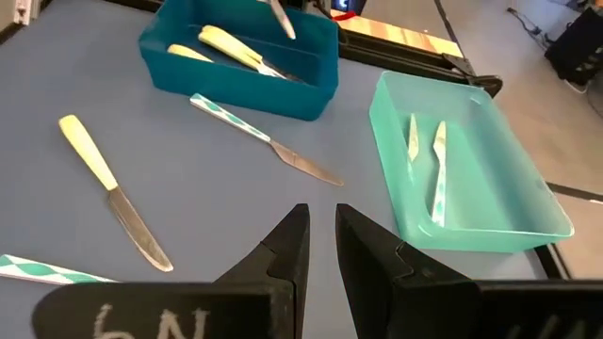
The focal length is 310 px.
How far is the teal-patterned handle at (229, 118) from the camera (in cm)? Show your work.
Real span ≈ 12.1 cm
Endpoints: (192, 97), (268, 141)
Apparent span = √((268 - 192)² + (141 - 97)²) = 88 px
Depth = focal length × real span / apparent span = 310 × 12.1 / 88 = 42.6 cm
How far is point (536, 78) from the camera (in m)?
2.675
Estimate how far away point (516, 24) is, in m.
3.388
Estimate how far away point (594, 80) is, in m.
2.784
